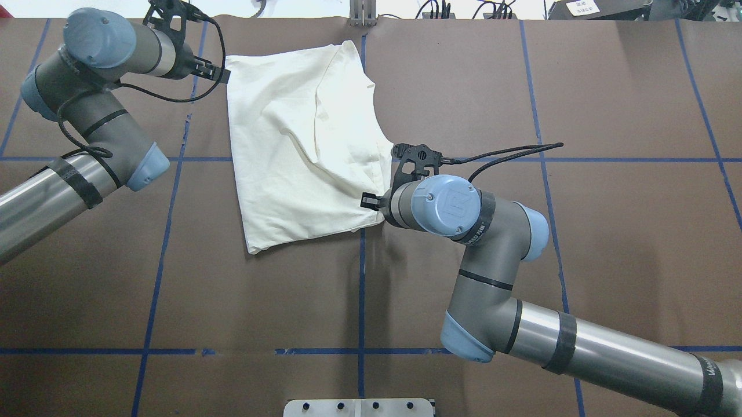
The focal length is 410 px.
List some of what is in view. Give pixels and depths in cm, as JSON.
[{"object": "aluminium frame post", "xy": [362, 13], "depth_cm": 99.0}]
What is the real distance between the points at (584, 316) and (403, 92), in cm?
62.0
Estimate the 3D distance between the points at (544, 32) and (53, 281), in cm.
123.3
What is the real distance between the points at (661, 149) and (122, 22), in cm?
106.3
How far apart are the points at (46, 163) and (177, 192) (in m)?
0.310
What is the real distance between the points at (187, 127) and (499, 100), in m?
0.729
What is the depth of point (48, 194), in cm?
54.8
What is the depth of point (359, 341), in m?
0.761
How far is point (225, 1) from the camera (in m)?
1.197
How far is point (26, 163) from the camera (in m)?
0.889
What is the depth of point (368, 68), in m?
0.982
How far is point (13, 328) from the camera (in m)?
0.761
